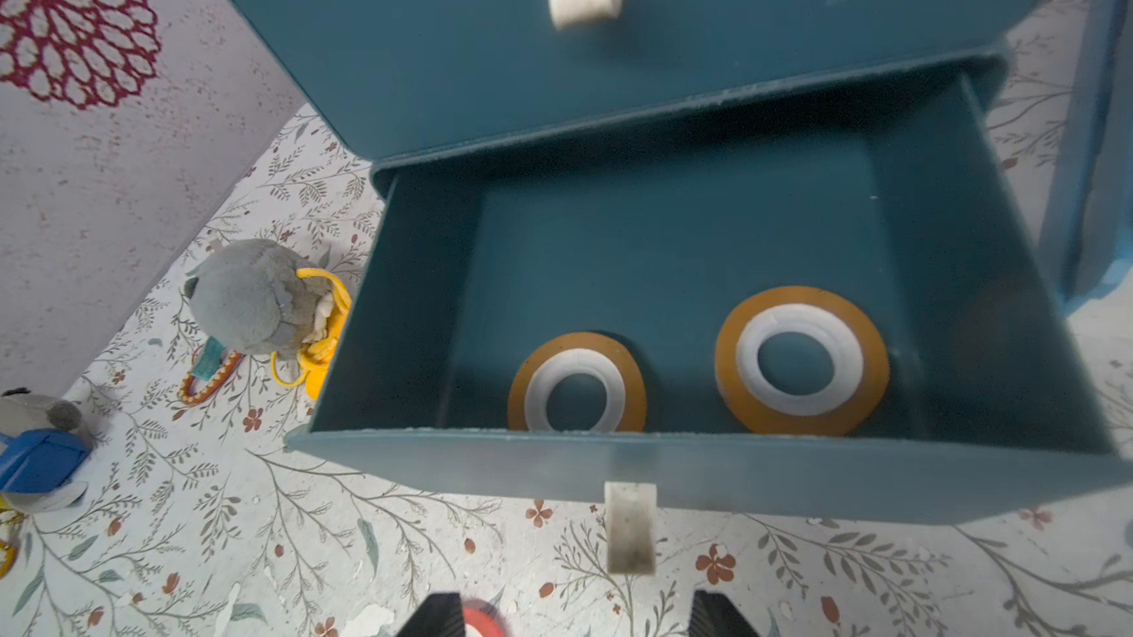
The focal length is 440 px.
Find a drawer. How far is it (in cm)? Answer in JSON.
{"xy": [621, 230], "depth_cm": 18.9}
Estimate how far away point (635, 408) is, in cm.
16.1
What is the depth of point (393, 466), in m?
0.14
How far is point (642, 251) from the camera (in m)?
0.18
